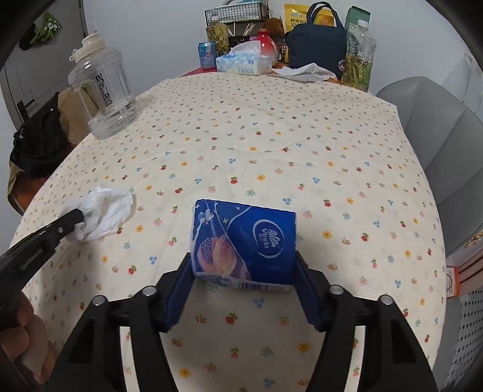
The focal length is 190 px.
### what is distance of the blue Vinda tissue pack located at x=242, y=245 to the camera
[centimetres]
About 10.6 cm.

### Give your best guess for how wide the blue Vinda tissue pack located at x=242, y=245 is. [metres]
0.063 m or so.

